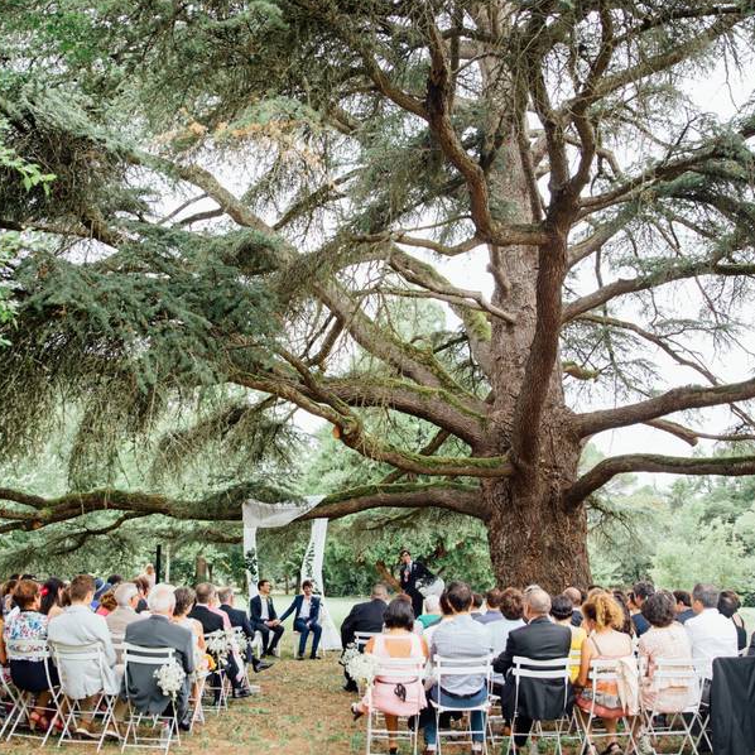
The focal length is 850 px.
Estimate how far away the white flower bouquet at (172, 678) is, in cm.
647.3
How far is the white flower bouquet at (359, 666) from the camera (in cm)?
615.2
